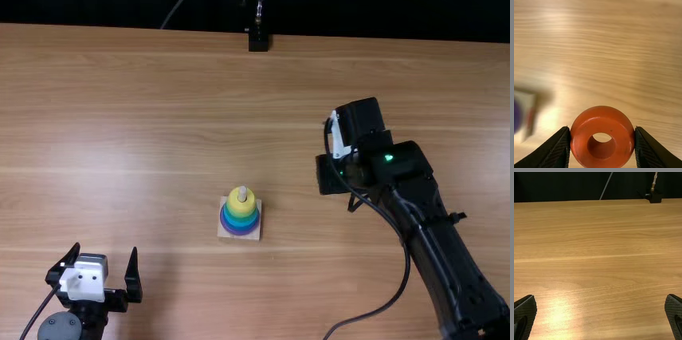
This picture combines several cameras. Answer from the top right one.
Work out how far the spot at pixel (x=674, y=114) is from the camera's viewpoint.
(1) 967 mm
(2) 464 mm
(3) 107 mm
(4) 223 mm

4

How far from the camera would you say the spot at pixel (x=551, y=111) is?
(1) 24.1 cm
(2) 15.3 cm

1

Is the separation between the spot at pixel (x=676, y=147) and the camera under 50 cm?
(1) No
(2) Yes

2

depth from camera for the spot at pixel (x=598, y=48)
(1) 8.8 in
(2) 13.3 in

1

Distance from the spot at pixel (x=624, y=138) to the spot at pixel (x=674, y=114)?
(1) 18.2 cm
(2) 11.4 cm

1

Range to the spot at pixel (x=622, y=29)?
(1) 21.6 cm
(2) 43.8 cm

1

